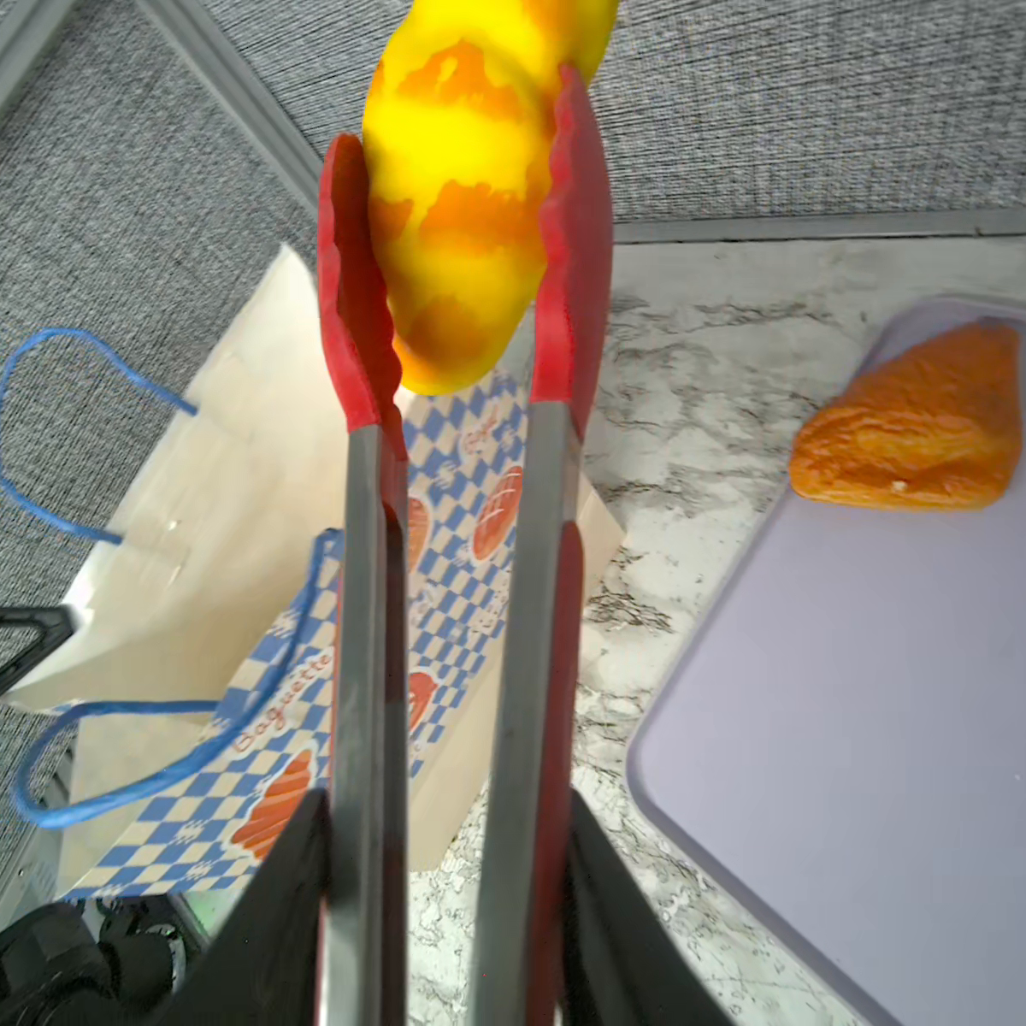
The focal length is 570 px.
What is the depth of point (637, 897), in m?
0.070
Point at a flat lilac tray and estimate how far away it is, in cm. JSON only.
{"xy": [979, 712], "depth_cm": 30.8}
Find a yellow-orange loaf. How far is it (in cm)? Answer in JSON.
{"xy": [465, 221], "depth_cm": 10.9}
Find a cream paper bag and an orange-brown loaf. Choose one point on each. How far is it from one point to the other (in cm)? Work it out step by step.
Cream paper bag: at (217, 498), depth ≈ 34.8 cm
Orange-brown loaf: at (916, 435), depth ≈ 33.5 cm
Difference across the image ≈ 41.5 cm
Depth difference = 34.8 − 33.5 = 1.3 cm
Total distance = √(difference across the image² + depth difference²) = √(41.5² + 1.3²) = 41.5 cm
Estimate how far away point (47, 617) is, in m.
0.300
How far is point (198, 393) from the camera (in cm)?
32.1
